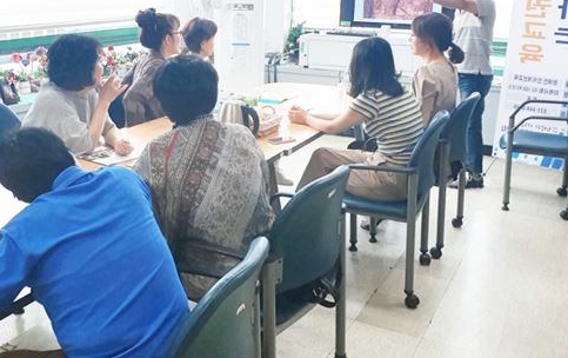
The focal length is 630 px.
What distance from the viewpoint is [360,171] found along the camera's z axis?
284cm

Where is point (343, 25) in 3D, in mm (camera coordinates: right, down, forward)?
(494, -1268, 5225)

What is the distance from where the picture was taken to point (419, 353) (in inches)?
96.4

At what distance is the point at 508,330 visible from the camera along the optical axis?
8.59 feet

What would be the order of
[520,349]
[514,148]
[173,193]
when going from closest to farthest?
[173,193] → [520,349] → [514,148]

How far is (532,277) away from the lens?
3074mm

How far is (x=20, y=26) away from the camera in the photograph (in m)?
4.24

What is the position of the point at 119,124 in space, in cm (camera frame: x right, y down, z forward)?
(-92, -31, 350)

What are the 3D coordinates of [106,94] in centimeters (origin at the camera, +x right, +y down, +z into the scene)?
(-76, -36, 269)

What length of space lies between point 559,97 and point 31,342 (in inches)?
144

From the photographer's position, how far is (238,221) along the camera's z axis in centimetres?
187

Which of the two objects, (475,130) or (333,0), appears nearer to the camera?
(475,130)

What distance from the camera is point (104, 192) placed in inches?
53.6

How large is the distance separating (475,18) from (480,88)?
0.48 m

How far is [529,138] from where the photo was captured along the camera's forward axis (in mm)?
3969

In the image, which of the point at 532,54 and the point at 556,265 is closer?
the point at 556,265

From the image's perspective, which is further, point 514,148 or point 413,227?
point 514,148

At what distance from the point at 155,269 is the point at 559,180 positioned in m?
3.81

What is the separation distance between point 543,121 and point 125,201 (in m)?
3.77

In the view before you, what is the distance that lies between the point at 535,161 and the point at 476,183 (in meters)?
0.67

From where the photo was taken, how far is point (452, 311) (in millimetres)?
2759

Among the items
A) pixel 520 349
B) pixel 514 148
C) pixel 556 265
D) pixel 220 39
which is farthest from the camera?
pixel 220 39

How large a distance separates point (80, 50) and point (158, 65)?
2.71 ft
